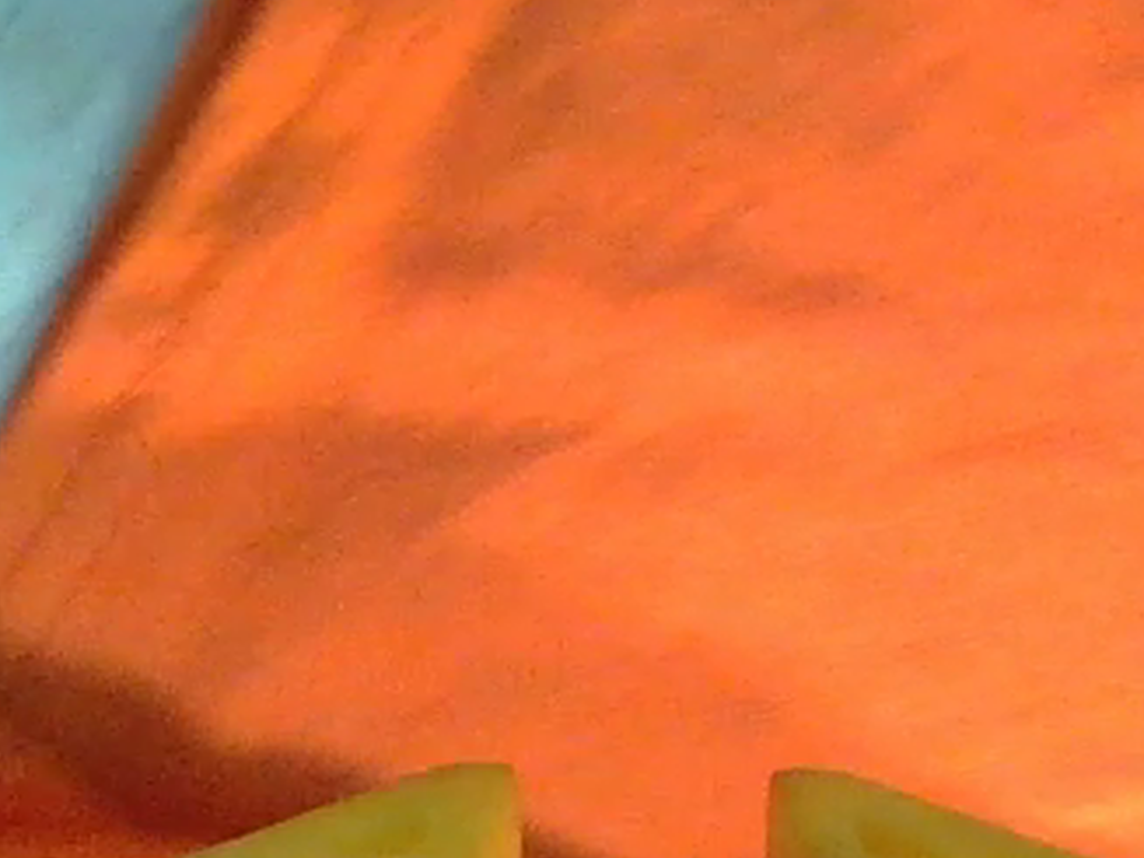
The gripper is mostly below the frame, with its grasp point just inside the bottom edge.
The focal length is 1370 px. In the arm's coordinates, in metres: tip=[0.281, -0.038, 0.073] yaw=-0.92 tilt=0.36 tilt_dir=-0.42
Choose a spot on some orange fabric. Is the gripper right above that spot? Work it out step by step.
Orange fabric: pixel (953, 201)
Going straight down, the gripper lands at: (472, 508)
Offset right in the picture ≈ 0.054 m
Offset up in the picture ≈ 0.030 m
Picture right, in the arm's axes = (cos(yaw), sin(yaw)) = (cos(-0.92), sin(-0.92)) = (0.606, -0.796)
Picture up, in the arm's axes = (-sin(yaw), cos(yaw)) = (0.796, 0.606)
Move = offset right × picture right + offset up × picture up = 0.054 × (0.606, -0.796) + 0.030 × (0.796, 0.606) = (0.057, -0.025) m
Goal = tip + move = (0.281, -0.038) + (0.057, -0.025) = (0.338, -0.063) m
Distance to move = √(0.057² + (-0.025)²) = 0.062 m
Lined up (within 0.02 m)? 0.062 ≥ 0.02, so no
